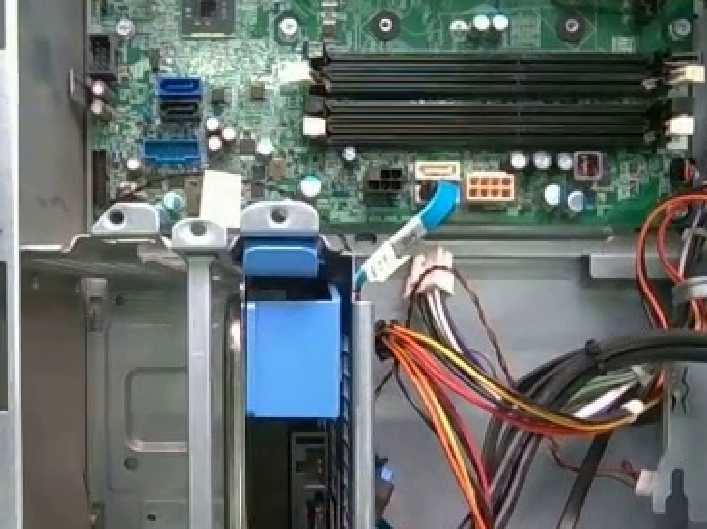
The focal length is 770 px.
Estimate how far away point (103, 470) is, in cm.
33.3
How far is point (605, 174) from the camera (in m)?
0.315
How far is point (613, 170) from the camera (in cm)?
31.6
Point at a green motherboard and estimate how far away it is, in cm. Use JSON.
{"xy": [340, 31], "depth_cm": 31.5}
